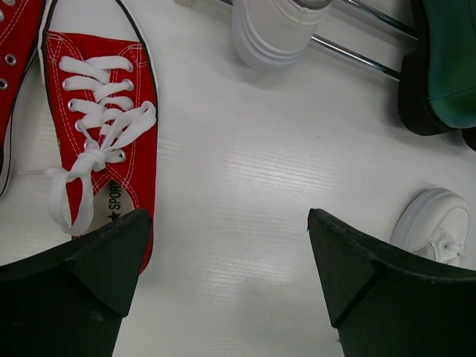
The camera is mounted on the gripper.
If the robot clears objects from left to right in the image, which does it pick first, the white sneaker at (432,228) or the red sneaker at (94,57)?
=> the red sneaker
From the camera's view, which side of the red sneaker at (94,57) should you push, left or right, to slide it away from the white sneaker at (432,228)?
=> right
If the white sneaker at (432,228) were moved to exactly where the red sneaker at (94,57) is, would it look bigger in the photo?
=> yes
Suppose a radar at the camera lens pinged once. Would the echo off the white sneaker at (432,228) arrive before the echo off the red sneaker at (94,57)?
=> no
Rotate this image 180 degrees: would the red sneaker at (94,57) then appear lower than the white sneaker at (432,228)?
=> yes
